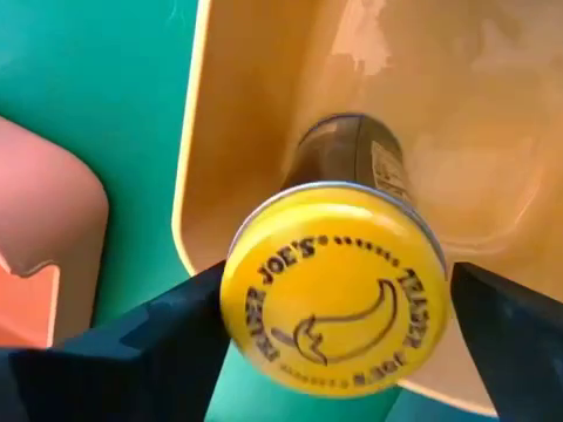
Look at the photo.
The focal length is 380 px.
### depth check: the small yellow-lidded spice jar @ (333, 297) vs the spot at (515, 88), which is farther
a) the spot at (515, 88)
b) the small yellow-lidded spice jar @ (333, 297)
a)

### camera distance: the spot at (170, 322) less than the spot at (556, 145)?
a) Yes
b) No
a)

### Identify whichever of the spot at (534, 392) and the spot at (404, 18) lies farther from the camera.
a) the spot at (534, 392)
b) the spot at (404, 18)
b)

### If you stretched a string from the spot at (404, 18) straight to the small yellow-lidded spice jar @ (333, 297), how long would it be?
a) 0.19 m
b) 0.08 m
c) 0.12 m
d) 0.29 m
c)

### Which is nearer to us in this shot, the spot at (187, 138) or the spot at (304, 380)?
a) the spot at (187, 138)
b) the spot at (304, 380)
b)

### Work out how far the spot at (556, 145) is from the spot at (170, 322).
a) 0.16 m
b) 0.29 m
a)

